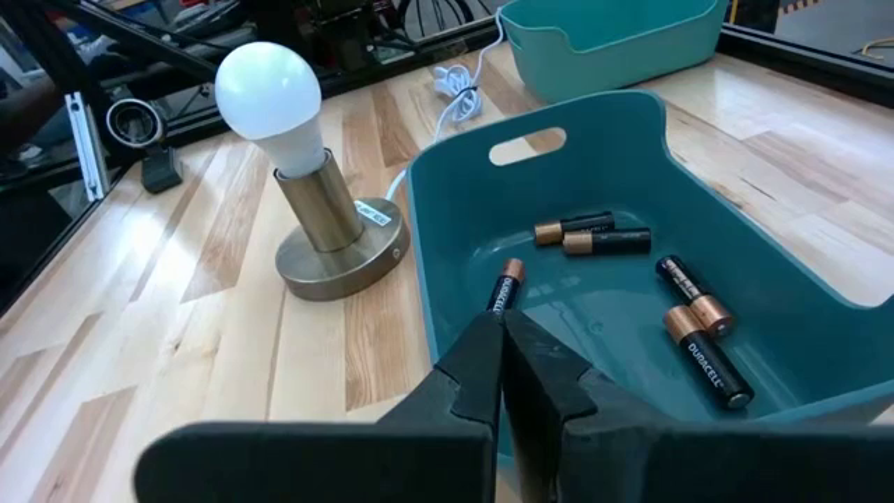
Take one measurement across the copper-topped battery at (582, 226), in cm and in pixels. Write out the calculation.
Real size ≈ 4.8 cm
Edge pixels: (536, 236), (614, 220)
Size in pixels = √((614 - 536)² + (236 - 220)²) = 80 px
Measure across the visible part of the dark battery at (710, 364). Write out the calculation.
Real size ≈ 5.0 cm
Edge pixels: (669, 310), (743, 407)
Size in pixels = √((743 - 669)² + (407 - 310)²) = 122 px
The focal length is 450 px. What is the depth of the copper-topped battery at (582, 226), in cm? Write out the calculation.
Distance from the camera = focal length · real size / size in pixels = 450 · 4.8 / 80 = 27.0 cm
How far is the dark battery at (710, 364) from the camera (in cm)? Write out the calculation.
Distance from the camera = focal length · real size / size in pixels = 450 · 5.0 / 122 = 18.4 cm
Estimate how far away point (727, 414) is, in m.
0.18
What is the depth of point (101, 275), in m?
0.41
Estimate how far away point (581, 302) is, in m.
0.25
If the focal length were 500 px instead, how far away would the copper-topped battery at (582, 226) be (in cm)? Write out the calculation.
Distance from the camera = focal length · real size / size in pixels = 500 · 4.8 / 80 = 30.0 cm
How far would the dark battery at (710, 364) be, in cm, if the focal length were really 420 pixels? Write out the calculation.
Distance from the camera = focal length · real size / size in pixels = 420 · 5.0 / 122 = 17.2 cm
